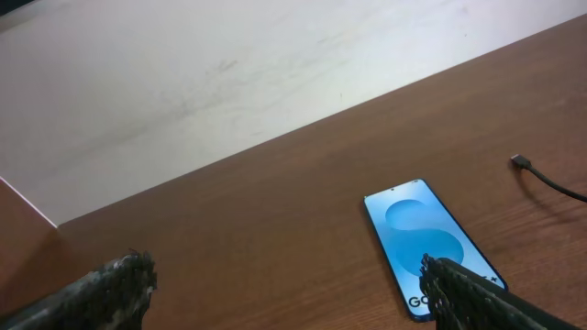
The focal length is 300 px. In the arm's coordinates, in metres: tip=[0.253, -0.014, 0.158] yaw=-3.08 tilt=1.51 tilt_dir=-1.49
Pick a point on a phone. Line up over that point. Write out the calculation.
Phone: pixel (426, 241)
Spot straight below the gripper: below the image
Offset right in the image: about 0.070 m
Offset up in the image: about 0.143 m
Image right, in the arm's axes = (cos(yaw), sin(yaw)) = (cos(-3.08), sin(-3.08)) = (-0.998, -0.062)
Image up, in the arm's axes = (-sin(yaw), cos(yaw)) = (0.062, -0.998)
Move = offset right * image right + offset up * image up = 0.070 * (-0.998, -0.062) + 0.143 * (0.062, -0.998) = (-0.061, -0.147) m
New position = tip + move = (0.253, -0.014) + (-0.061, -0.147) = (0.192, -0.161) m
Distance to move = sqrt((-0.061)^2 + (-0.147)^2) = 0.159 m
Lined up already (within 0.02 m)? 0.159 >= 0.02, so no
